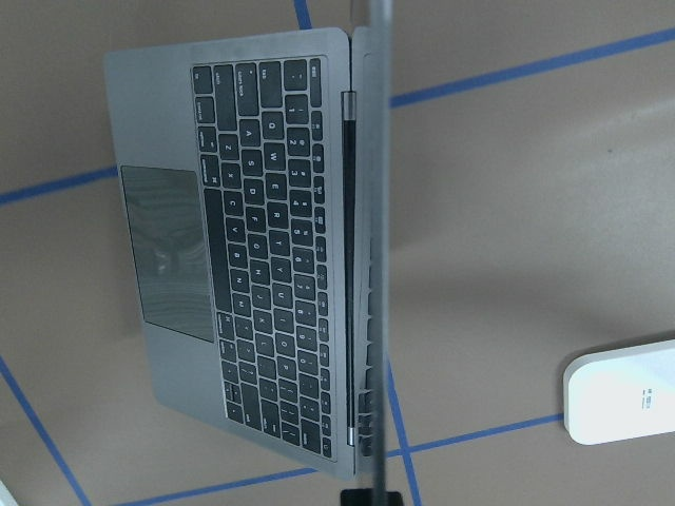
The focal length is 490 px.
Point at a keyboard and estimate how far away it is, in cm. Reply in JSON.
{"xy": [258, 110], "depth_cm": 29.3}
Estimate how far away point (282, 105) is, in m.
0.284
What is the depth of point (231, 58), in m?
0.292
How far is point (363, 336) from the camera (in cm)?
30.5
